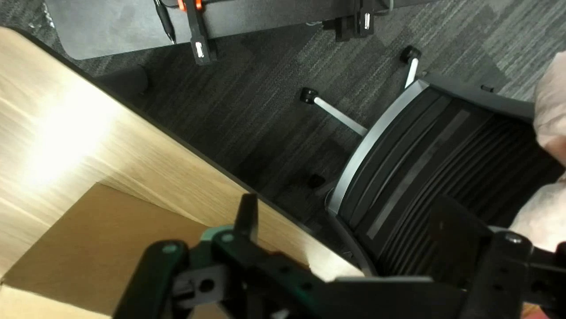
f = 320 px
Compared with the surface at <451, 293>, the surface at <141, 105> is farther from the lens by 1214 millimeters.
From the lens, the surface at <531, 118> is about 519 millimeters away.
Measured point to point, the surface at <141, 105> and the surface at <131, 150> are 809 millimeters apart.
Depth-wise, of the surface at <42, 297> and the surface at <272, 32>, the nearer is the surface at <42, 297>.
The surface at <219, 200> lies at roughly 635 millimeters from the camera.
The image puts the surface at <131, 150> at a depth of 582 millimeters.
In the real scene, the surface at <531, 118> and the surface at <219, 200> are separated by 553 millimeters, point to point.
